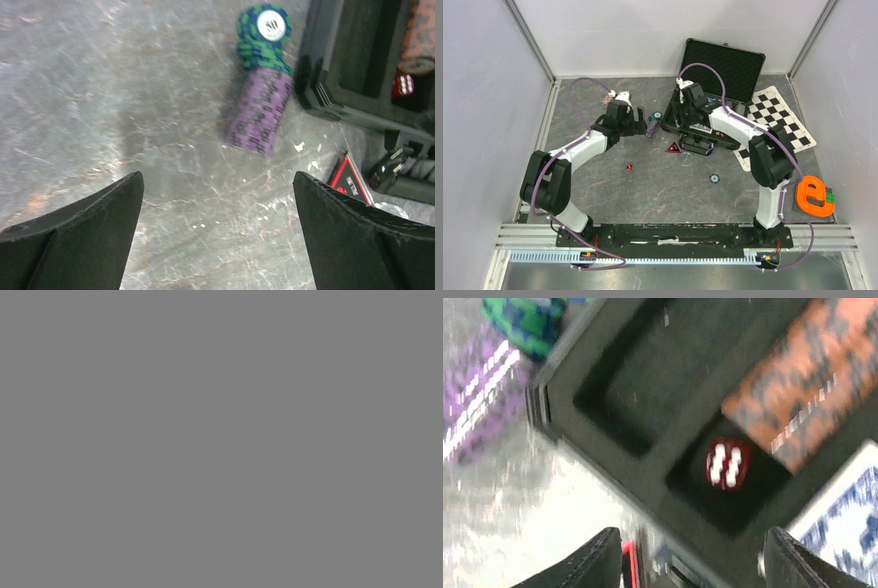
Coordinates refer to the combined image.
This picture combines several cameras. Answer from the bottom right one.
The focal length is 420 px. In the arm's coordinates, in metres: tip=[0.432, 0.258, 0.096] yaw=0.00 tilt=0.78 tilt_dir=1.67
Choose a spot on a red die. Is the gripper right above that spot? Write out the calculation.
Red die: at (726, 462)
Where the gripper would land: (699, 519)
Error right in the image ≈ 0.011 m
Error up in the image ≈ 0.023 m
Image right, in the arm's axes = (cos(yaw), sin(yaw)) = (cos(0.00), sin(0.00)) = (1.000, 0.000)
Image up, in the arm's axes = (-sin(yaw), cos(yaw)) = (0.000, 1.000)
Move = error right × image right + error up × image up = 0.011 × (1.000, 0.000) + 0.023 × (0.000, 1.000) = (0.011, 0.023) m
Target = tip + move = (0.432, 0.258) + (0.011, 0.023) = (0.443, 0.281) m
Length of the move = √(0.011² + 0.023²) = 0.025 m
Lined up (within 0.02 m)? 0.025 ≥ 0.02, so no
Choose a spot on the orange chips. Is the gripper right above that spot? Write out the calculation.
Orange chips: at (822, 360)
Where the gripper would land: (699, 519)
Error right in the image ≈ 0.045 m
Error up in the image ≈ 0.061 m
Image right, in the arm's axes = (cos(yaw), sin(yaw)) = (cos(0.00), sin(0.00)) = (1.000, 0.000)
Image up, in the arm's axes = (-sin(yaw), cos(yaw)) = (0.000, 1.000)
Move = error right × image right + error up × image up = 0.045 × (1.000, 0.000) + 0.061 × (0.000, 1.000) = (0.045, 0.061) m
Target = tip + move = (0.432, 0.258) + (0.045, 0.061) = (0.477, 0.319) m
Length of the move = √(0.045² + 0.061²) = 0.076 m
Lined up (within 0.02 m)? 0.076 ≥ 0.02, so no
